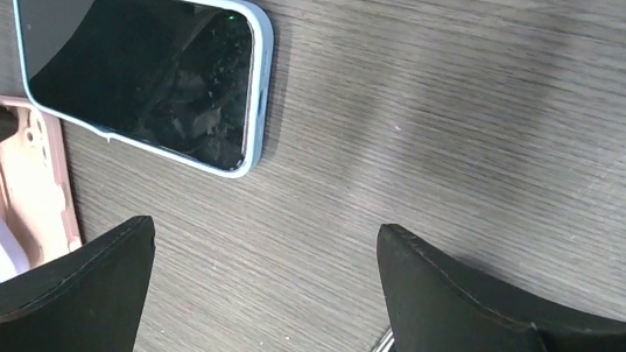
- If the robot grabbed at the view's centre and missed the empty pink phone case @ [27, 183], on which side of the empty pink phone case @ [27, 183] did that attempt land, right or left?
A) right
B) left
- A) right
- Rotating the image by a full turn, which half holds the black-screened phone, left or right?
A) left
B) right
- A) left
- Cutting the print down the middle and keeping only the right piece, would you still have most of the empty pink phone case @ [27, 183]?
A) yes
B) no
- B) no
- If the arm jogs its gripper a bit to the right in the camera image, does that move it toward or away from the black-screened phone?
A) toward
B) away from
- B) away from
